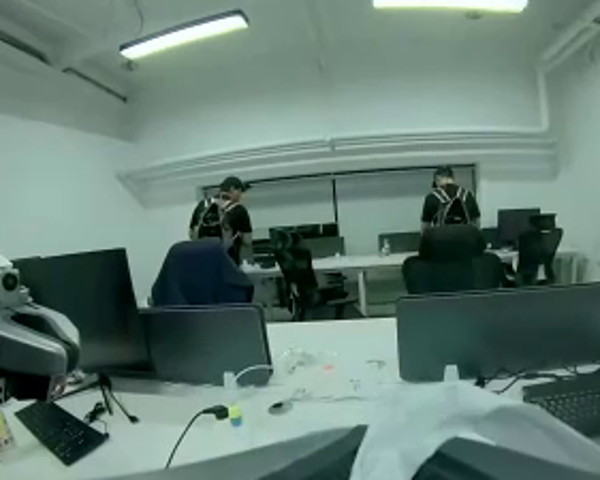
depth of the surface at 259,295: 416.8 centimetres
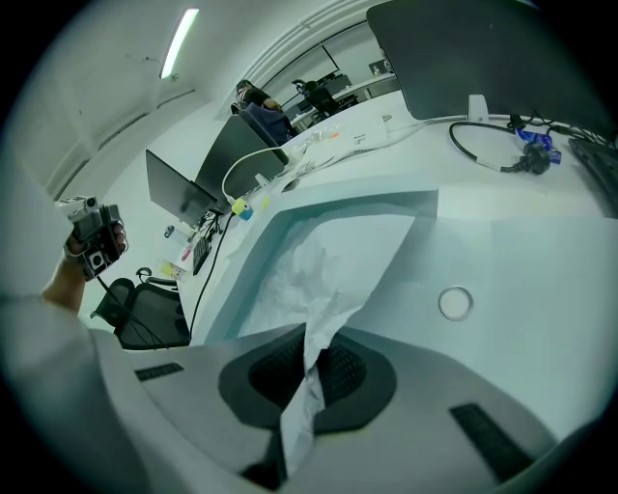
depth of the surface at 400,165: 19.2 centimetres
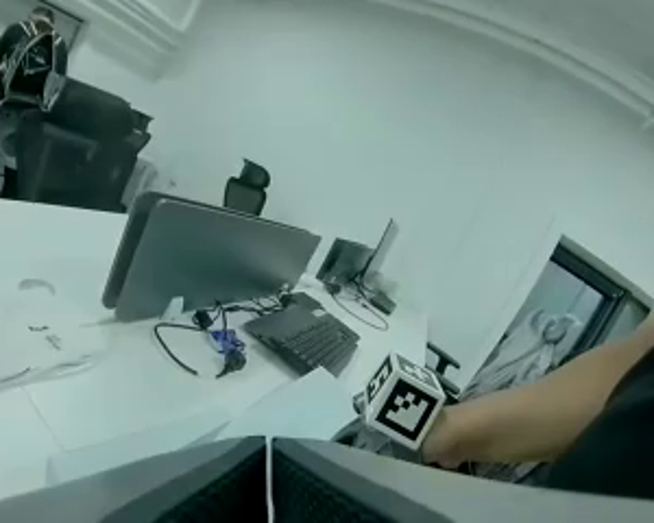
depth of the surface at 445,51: 243.2 centimetres
